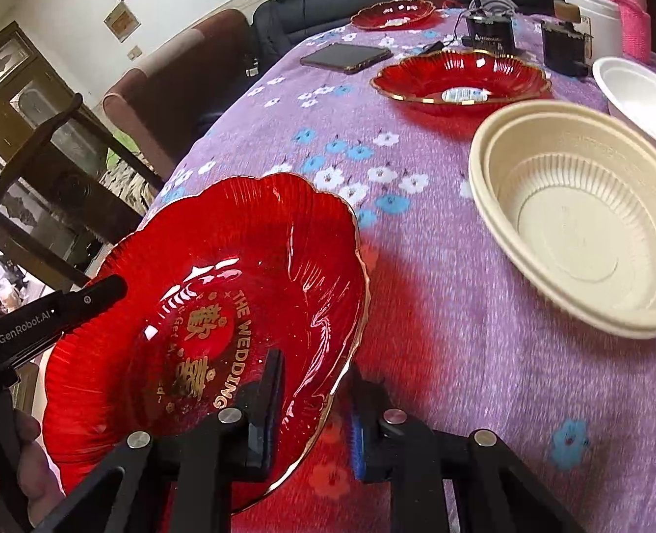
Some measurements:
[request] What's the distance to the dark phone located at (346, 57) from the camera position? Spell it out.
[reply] thirty-six centimetres
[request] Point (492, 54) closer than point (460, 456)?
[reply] no
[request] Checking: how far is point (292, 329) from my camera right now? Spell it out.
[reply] fifteen centimetres
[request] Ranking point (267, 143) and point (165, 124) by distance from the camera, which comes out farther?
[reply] point (165, 124)
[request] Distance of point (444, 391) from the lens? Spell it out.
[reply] twelve centimetres
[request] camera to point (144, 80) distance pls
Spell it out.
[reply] ninety centimetres
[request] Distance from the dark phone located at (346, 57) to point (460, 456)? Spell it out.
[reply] forty-six centimetres
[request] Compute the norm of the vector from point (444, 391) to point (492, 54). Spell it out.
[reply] thirty-two centimetres
